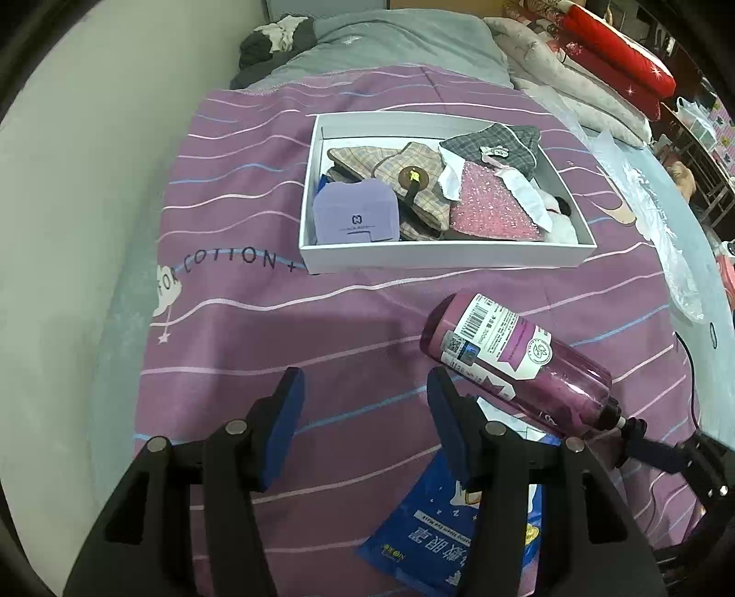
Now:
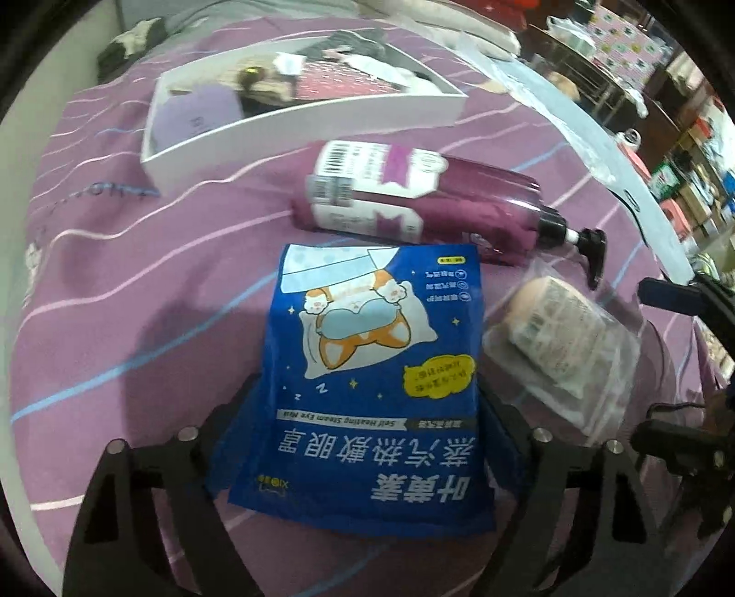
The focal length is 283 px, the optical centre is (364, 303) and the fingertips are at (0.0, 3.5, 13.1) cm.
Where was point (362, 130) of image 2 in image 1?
[498, 264]
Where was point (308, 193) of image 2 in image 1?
[443, 343]
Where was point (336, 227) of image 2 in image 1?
[454, 368]
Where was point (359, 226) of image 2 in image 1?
[470, 377]
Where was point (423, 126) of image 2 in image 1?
[549, 267]
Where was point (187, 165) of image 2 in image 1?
[340, 261]
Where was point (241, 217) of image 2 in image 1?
[383, 336]
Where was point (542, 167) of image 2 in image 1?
[633, 332]
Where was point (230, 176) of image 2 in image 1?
[377, 284]
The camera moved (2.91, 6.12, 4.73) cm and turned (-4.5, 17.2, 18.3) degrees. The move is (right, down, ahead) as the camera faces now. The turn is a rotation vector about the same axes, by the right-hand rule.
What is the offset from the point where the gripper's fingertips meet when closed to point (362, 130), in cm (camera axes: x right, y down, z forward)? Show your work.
Same point in image 1: (498, 264)
Lens distortion: too large to triangulate
Depth by eye ≈ 19.2 cm
Right of the camera ≈ -0.1 cm
Down from the camera ≈ -13.5 cm
Offset = (right, down, depth) - fingertips = (-0.1, -13.5, 19.2) - (0.0, 3.5, 13.1) = (-0.1, -17.0, 6.1) cm
Is that point where the fingertips would close? no
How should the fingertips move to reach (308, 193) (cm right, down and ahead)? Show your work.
Same point in image 1: (443, 343)
Lens distortion: small
Corrected for the turn = (443, 343) rotated by (4.5, -17.2, -18.3) degrees = (362, 307)
Shift in y = 307 - 193 = 114 px
Pixels from centre = 307 - 303 = 4 px
Depth = (focal length * move down - pixels from centre * move ahead) / shift = (283 * 6.12 - 4 * 4.73) / 114 = (1731.96 - 18.92) / 114 = 1713.04 / 114 = 15.0 cm
Right of the camera ≈ -3.2 cm
Down from the camera ≈ -6.2 cm
Offset = (right, down, depth) - fingertips = (-3.2, -6.2, 15.0) - (0.0, 3.5, 13.1) = (-3.2, -9.7, 1.9) cm
Is that point where the fingertips would close? no
